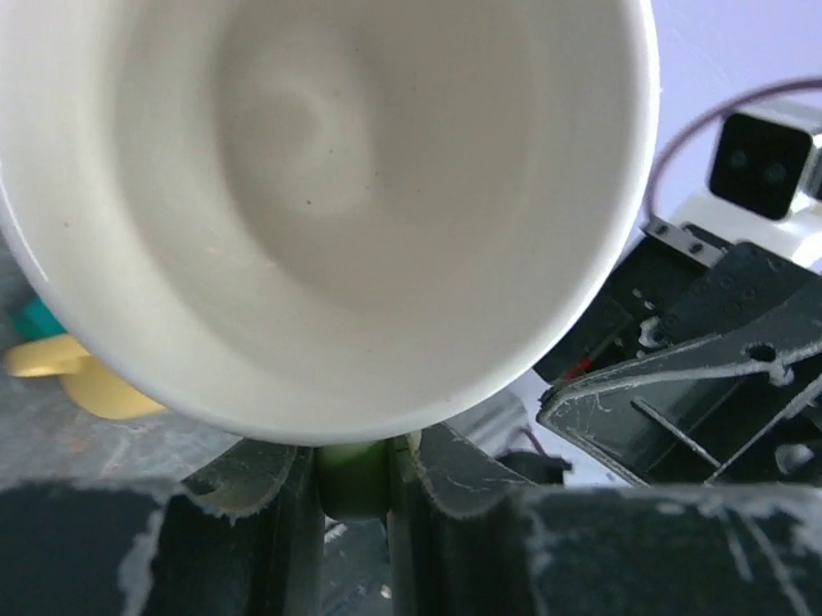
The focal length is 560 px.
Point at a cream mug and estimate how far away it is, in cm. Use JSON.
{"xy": [315, 186], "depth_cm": 12.5}
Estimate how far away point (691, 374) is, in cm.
18.3
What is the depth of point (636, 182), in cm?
8.3
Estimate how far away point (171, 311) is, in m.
0.092
